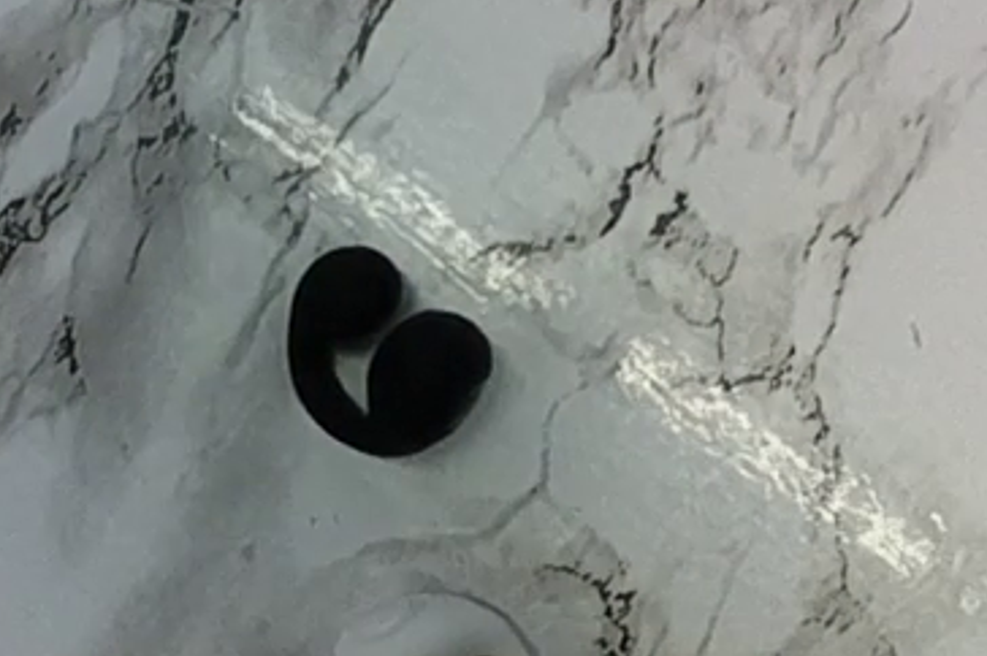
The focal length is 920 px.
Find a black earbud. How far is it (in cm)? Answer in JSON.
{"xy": [429, 370], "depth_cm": 10.7}
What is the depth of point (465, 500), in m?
0.114
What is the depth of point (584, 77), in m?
0.118
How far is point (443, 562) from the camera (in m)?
0.113
